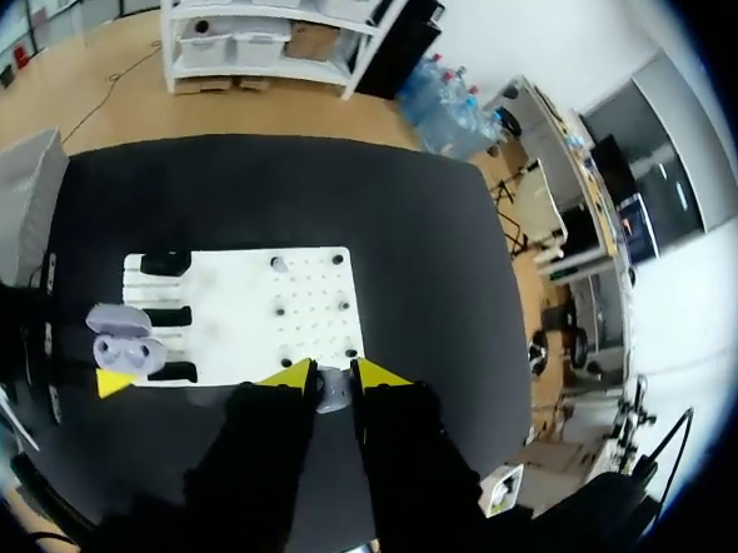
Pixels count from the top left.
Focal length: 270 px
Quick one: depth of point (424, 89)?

1396 millimeters

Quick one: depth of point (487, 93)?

1844 millimeters

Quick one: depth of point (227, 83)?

1066 millimeters

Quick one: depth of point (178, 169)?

275 millimeters

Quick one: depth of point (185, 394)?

227 millimeters

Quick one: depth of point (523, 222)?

1344 millimeters

